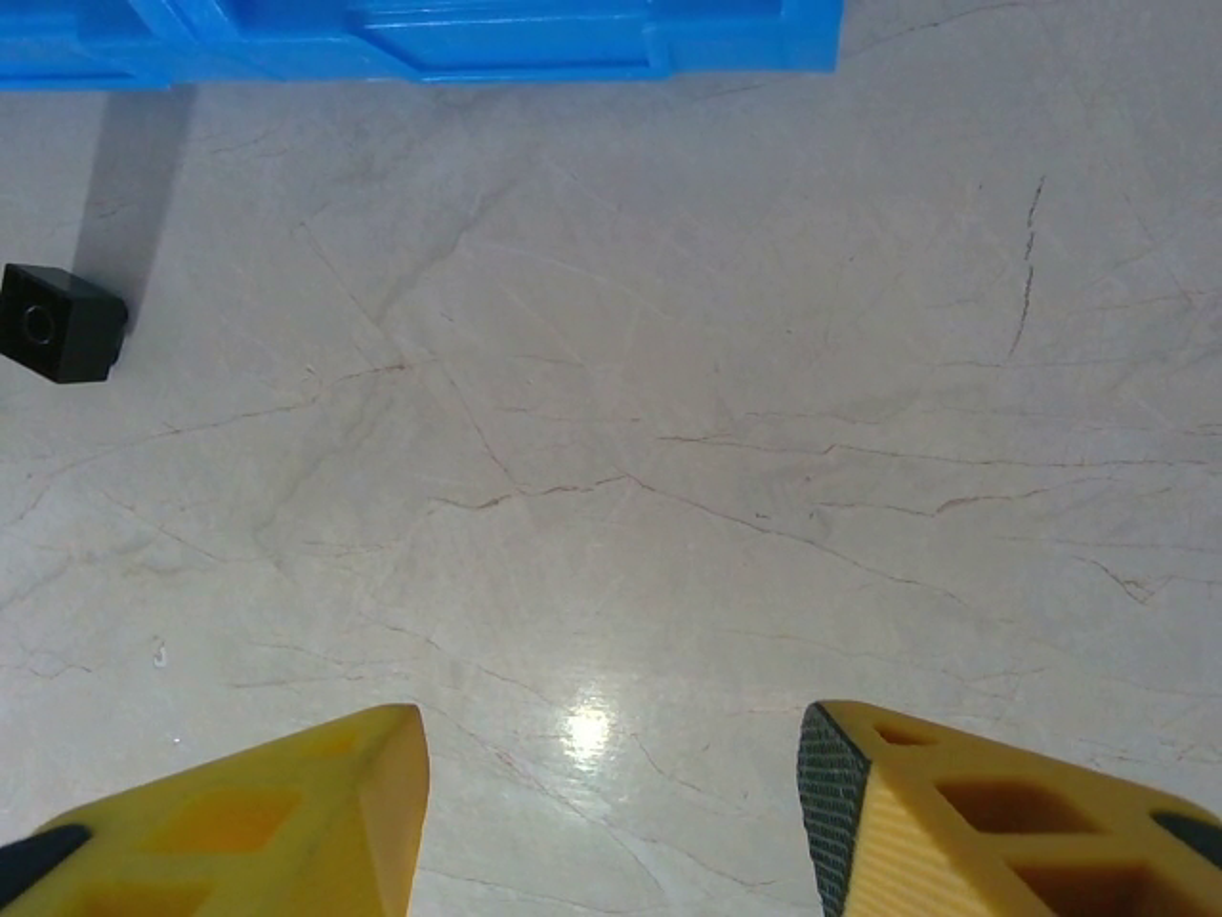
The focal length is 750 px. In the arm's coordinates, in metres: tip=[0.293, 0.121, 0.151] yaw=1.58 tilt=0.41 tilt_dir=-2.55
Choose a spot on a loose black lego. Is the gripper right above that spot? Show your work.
Loose black lego: pixel (63, 323)
Going straight down, the gripper lands at: (716, 521)
Offset right in the image ~ -0.214 m
Offset up in the image ~ 0.064 m
Image right, in the arm's axes = (cos(yaw), sin(yaw)) = (cos(1.58), sin(1.58)) = (-0.009, 1.000)
Image up, in the arm's axes = (-sin(yaw), cos(yaw)) = (-1.000, -0.009)
Move = offset right * image right + offset up * image up = -0.214 * (-0.009, 1.000) + 0.064 * (-1.000, -0.009) = (-0.062, -0.215) m
Target = tip + move = (0.293, 0.121) + (-0.062, -0.215) = (0.231, -0.094) m
Length of the move = sqrt((-0.062)**2 + (-0.215)**2) = 0.224 m
Lined up (within 0.02 m)? 0.224 >= 0.02, so no
